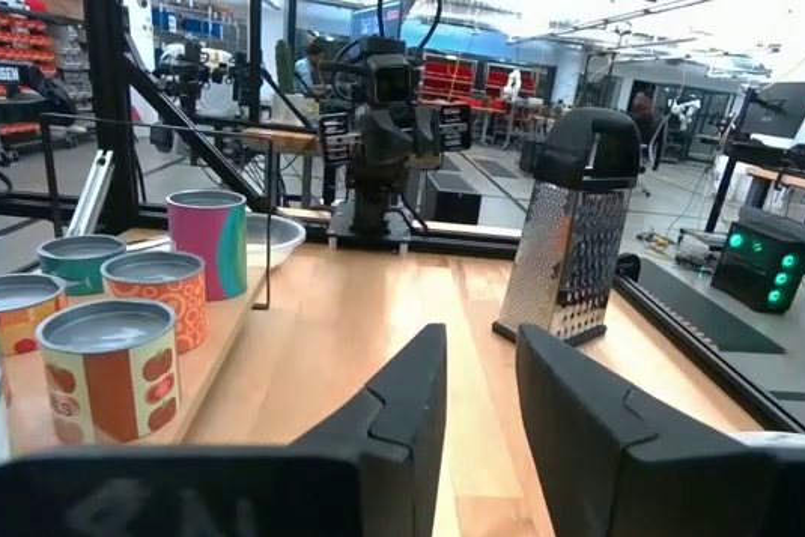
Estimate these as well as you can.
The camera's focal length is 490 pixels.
In the gripper's forward direction, the gap from the tips to the small teal can at (72,256) measures 30 cm.
Relative to the jaws, the side-to-side position of the small teal can at (72,256) is 33 cm left.
